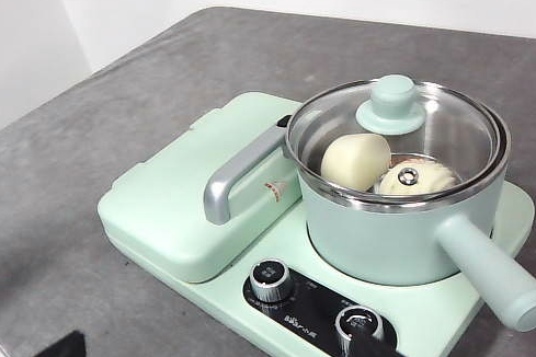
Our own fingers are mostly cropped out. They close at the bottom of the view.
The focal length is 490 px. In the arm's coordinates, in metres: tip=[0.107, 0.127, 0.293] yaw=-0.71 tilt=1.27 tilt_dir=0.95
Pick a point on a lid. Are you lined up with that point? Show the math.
Lid: at (448, 144)
Spot straight below the gripper: below the image
Offset right in the image ≈ 0.154 m
Offset up in the image ≈ 0.278 m
Image right, in the arm's axes = (cos(yaw), sin(yaw)) = (cos(-0.71), sin(-0.71)) = (0.758, -0.652)
Image up, in the arm's axes = (-sin(yaw), cos(yaw)) = (0.652, 0.758)
Move = offset right · image right + offset up · image up = 0.154 · (0.758, -0.652) + 0.278 · (0.652, 0.758) = (0.298, 0.110) m
Target = tip + move = (0.107, 0.127) + (0.298, 0.110) = (0.405, 0.237) m
Length of the move = √(0.298² + 0.110²) = 0.318 m
Lined up (within 0.02 m)? 0.318 ≥ 0.02, so no
